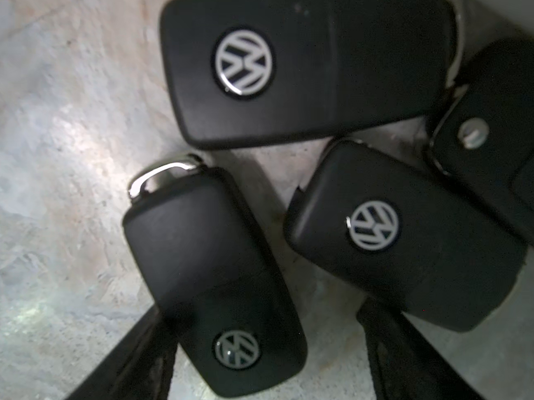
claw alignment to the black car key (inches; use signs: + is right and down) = [-0.5, -1.3]
